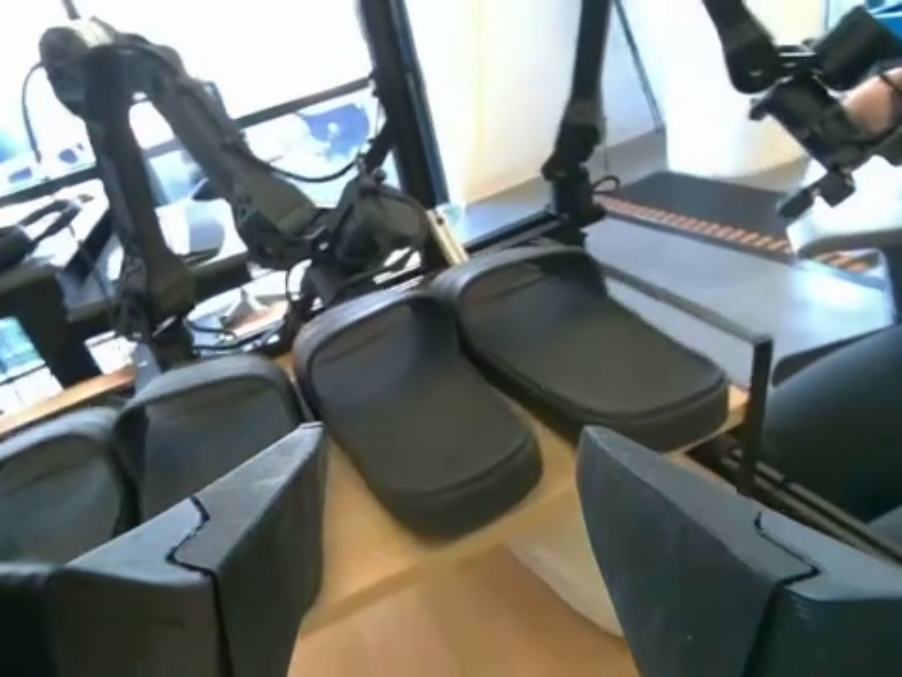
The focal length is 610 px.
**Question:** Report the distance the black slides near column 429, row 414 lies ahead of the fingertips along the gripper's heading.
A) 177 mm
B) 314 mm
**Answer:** A)

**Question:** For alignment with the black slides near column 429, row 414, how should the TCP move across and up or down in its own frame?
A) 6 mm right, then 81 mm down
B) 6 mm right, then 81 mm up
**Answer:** A)

